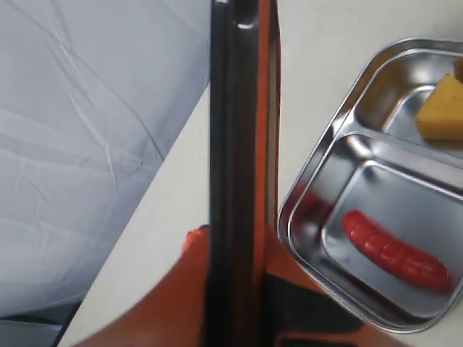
teleop here, will the sausage at pixel (415, 267) fit between the pads at 0.015 m open?
[A] Yes
[B] No
-> [B] No
Depth reading at the sausage at pixel (415, 267)?
[A] 0.58 m
[B] 0.27 m
[C] 0.39 m
-> [B] 0.27 m
